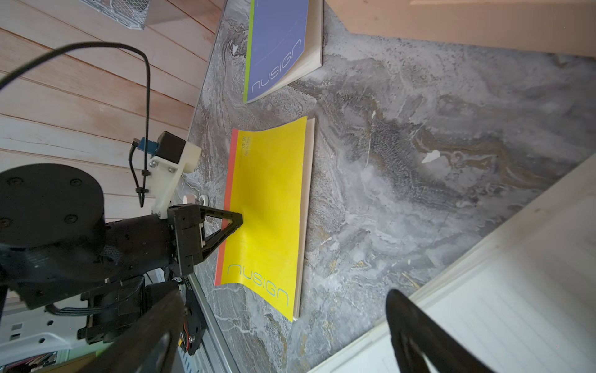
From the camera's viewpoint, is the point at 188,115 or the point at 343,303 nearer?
the point at 343,303

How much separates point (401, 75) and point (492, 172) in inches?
4.04

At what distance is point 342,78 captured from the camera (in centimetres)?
23.1

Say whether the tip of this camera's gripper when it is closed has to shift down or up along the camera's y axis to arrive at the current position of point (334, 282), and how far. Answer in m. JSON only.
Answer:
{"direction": "down", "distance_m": 0.041}

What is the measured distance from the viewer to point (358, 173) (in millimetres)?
205

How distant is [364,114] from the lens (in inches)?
8.19

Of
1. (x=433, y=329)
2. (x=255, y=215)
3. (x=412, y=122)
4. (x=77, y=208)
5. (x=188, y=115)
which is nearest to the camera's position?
(x=433, y=329)

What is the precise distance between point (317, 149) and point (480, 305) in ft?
0.589

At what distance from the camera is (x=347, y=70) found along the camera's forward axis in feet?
0.745

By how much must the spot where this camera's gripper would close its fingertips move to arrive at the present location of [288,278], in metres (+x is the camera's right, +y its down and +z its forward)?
(0.002, 0.055, 0.153)

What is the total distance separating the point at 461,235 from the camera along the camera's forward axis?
14.8cm

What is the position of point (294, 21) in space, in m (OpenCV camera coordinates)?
(0.012, -0.204, 0.279)

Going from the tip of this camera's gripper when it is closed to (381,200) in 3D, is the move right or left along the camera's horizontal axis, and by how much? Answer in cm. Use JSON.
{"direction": "right", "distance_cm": 8.5}

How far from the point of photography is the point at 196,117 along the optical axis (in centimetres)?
49.9

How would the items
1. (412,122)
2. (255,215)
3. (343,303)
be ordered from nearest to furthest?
(412,122), (343,303), (255,215)

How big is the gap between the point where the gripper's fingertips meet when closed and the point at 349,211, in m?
0.131

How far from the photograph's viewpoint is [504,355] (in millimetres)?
126

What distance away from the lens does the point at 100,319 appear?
28.5 cm

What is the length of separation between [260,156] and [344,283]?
0.632 feet

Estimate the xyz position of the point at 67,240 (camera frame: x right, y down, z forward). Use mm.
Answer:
(-146, 35, 139)

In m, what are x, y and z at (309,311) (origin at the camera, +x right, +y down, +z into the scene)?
(0.025, 0.129, 0.225)

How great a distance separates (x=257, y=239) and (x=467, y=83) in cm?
26.7

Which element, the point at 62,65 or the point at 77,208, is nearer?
the point at 77,208

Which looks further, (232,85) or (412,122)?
(232,85)

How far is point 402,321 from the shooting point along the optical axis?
0.275 ft

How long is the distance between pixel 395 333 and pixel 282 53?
30.7cm
